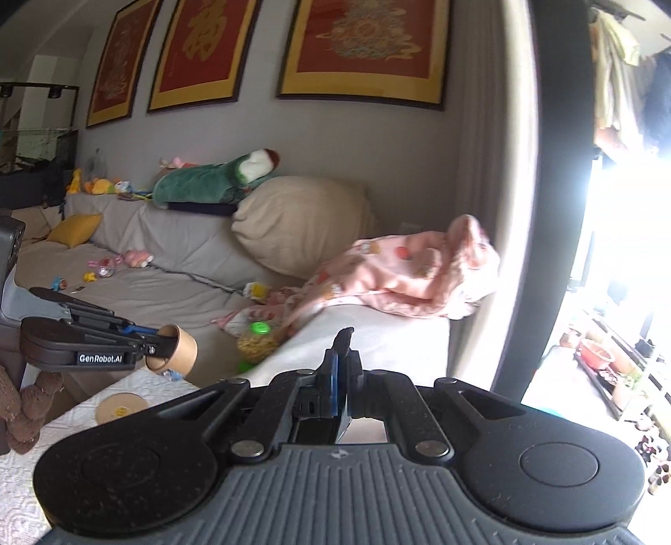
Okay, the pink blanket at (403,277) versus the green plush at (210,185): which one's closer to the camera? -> pink blanket
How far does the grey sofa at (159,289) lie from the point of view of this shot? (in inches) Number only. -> 38.2
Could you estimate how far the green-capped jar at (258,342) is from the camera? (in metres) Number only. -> 0.603
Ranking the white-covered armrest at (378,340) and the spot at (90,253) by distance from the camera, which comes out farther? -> spot at (90,253)
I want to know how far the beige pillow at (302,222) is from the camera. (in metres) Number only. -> 0.957
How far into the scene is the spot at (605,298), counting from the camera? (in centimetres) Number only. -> 173.2
